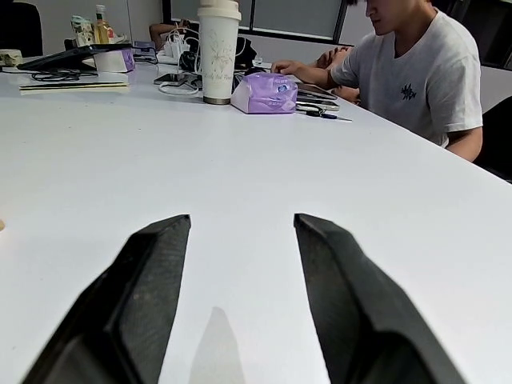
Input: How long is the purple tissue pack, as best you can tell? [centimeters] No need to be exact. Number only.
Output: 13
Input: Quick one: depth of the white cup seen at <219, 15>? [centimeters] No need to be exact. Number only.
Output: 44
